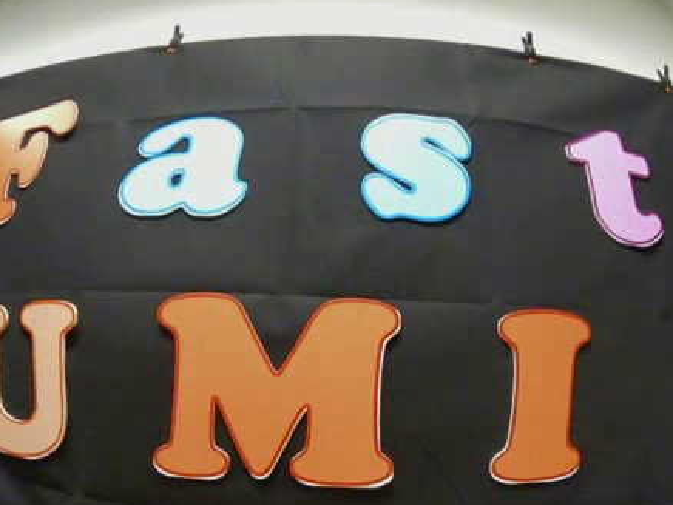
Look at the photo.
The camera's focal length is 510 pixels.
| camera proximity the spot at pixel <309, 345> vs the spot at pixel <661, 107> | spot at pixel <309, 345> |
| true distance the spot at pixel <402, 428> to the spot at pixel <260, 311> (cm) | 21.3 |
| which farther the spot at pixel <297, 430> or the spot at pixel <260, 105> | spot at pixel <260, 105> |
| the spot at pixel <164, 335> depth (cm) | 54.7 |
